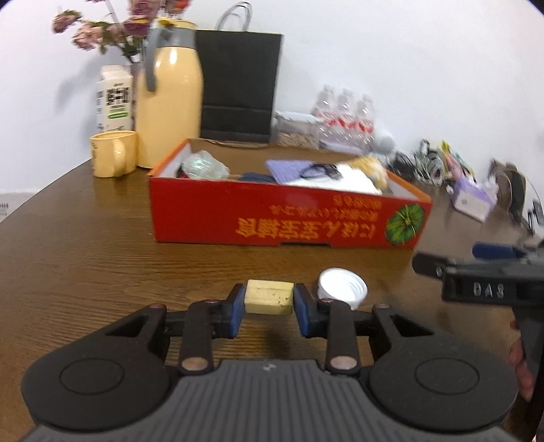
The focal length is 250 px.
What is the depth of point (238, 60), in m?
0.501
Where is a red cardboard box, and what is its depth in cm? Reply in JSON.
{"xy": [289, 221], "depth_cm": 25.2}
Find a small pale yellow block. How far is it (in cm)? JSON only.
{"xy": [269, 296], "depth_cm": 14.0}
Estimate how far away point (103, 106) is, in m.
0.430
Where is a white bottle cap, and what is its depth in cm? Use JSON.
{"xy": [342, 285], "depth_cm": 19.8}
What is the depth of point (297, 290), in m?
0.134
